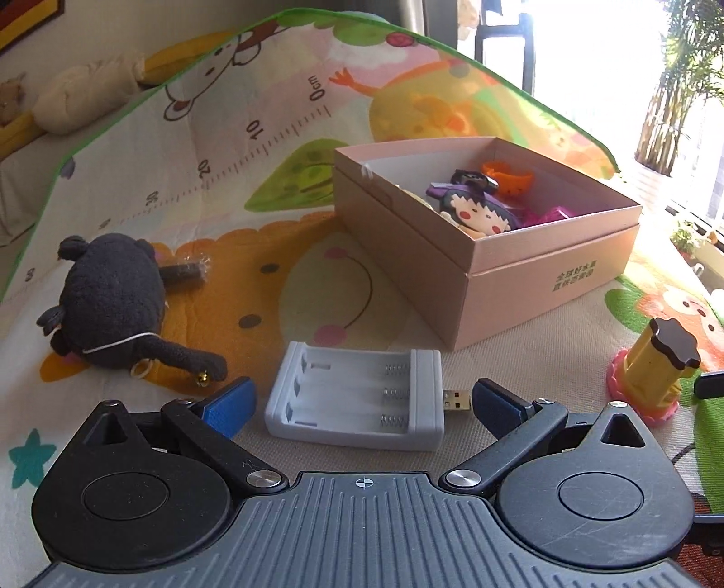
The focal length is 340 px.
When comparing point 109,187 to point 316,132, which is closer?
point 316,132

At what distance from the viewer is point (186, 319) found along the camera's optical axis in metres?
0.212

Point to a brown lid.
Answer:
[676,342]

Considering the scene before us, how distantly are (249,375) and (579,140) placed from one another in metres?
0.500

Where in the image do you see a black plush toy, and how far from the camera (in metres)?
(113, 299), 0.148 metres

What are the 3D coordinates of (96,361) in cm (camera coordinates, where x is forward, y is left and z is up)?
(14.6, 14.9, -3.5)

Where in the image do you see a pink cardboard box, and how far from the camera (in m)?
(521,281), 0.164 m

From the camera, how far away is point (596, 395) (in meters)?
0.149

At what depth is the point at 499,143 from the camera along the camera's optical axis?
32.6cm

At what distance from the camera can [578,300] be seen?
21.0cm

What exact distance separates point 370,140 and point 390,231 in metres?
0.251

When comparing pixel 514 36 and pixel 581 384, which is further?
pixel 514 36

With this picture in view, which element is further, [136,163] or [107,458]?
[136,163]

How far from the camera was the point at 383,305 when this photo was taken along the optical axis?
21.5 cm

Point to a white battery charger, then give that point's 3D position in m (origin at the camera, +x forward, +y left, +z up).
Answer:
[358,398], at (0.151, 0.001, -0.046)

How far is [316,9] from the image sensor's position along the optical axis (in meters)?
0.432

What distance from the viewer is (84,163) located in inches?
18.51

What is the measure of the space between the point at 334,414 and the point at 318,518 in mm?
98

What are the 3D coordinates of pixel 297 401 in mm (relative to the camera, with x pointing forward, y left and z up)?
(149, 29, -47)

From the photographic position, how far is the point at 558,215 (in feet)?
0.734

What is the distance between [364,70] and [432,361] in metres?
0.423
